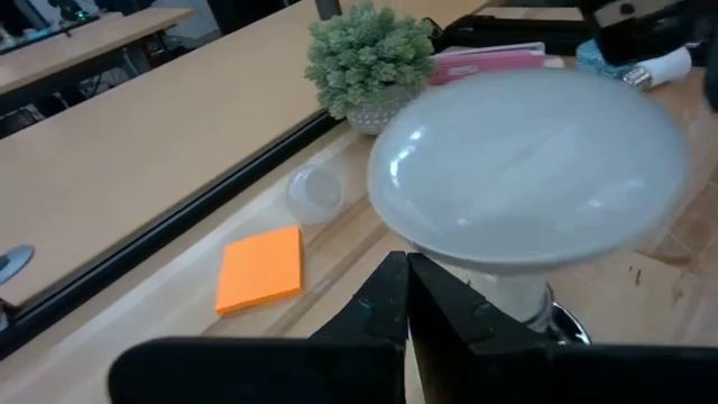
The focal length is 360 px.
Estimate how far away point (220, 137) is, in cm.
57.4
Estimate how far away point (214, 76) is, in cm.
81.8
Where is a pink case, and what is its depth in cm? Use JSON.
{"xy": [460, 65], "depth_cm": 47.2}
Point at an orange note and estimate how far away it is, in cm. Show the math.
Position in the image: (260, 275)
Endpoints: (219, 280), (300, 258)
Span in the image = √((300 − 219)² + (280 − 258)²) = 84 px
Actual span ≈ 7.6 cm
Distance from the camera = focal length × actual span / span in the image = 360 × 7.6 / 84 = 32.6 cm
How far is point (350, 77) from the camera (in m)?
0.373
